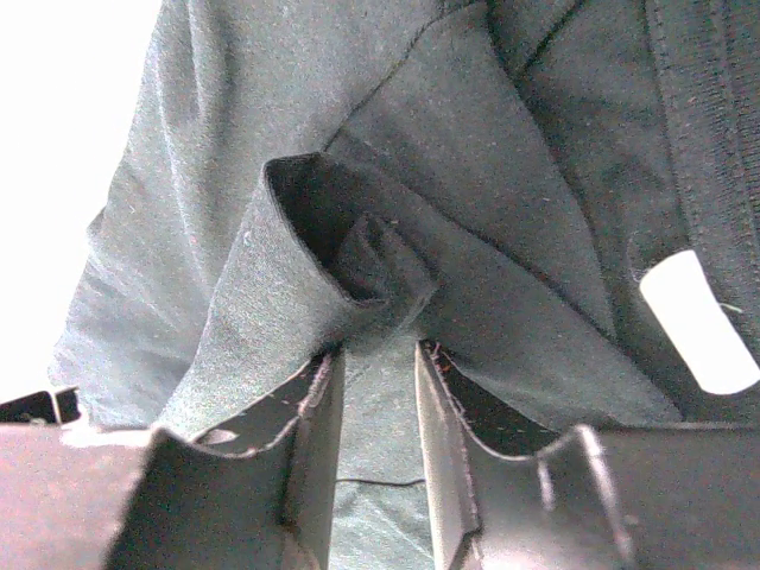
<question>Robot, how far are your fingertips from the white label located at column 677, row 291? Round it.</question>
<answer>approximately 8 centimetres</answer>
